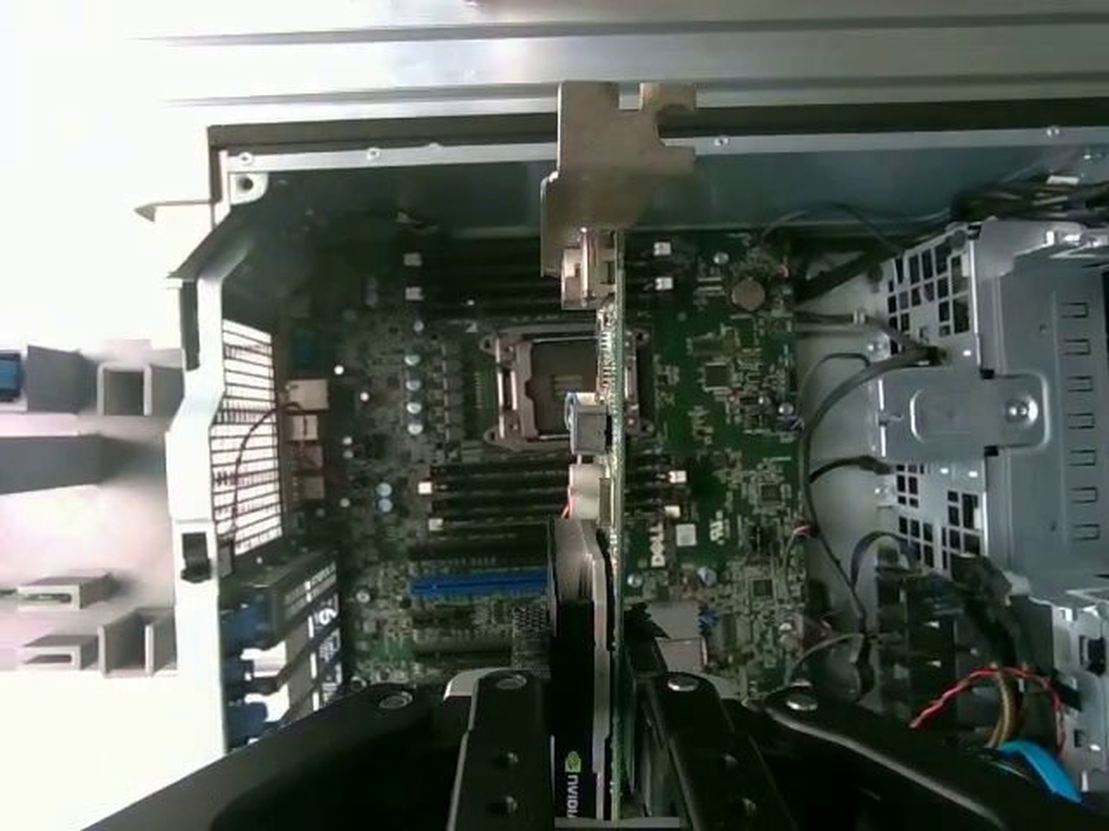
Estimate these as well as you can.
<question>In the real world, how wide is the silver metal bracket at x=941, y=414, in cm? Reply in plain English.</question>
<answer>Measured across, the silver metal bracket at x=941, y=414 comes to 4.7 centimeters.</answer>
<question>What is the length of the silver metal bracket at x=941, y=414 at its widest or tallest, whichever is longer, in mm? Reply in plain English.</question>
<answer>The real-world length of the silver metal bracket at x=941, y=414 comes to approximately 85 millimeters.</answer>
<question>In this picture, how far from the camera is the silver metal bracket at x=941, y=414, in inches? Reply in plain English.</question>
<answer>The silver metal bracket at x=941, y=414 lies at roughly 13.5 inches from the camera.</answer>
